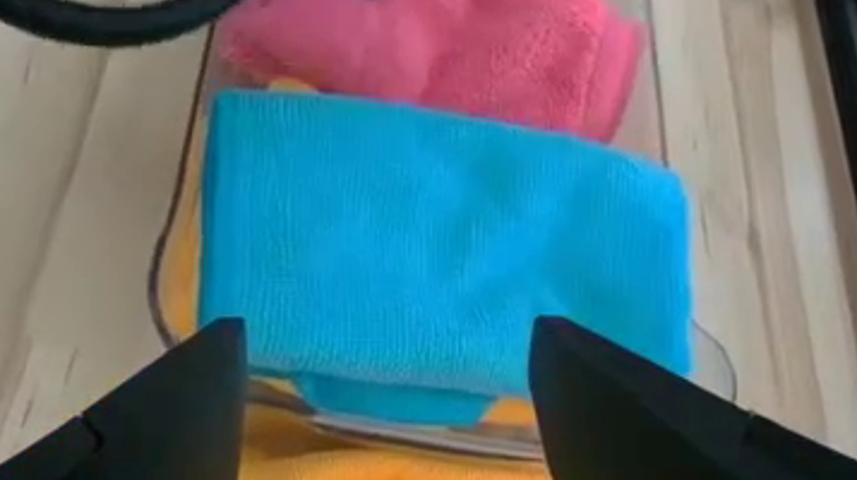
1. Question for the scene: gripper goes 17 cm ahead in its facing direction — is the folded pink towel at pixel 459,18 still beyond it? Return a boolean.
True
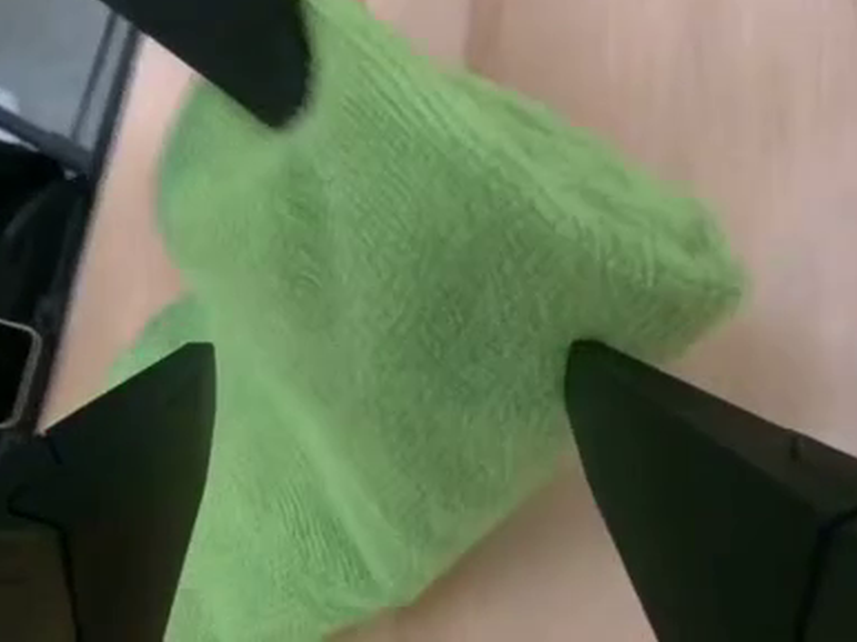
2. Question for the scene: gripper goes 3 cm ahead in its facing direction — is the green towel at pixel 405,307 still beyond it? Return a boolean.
False
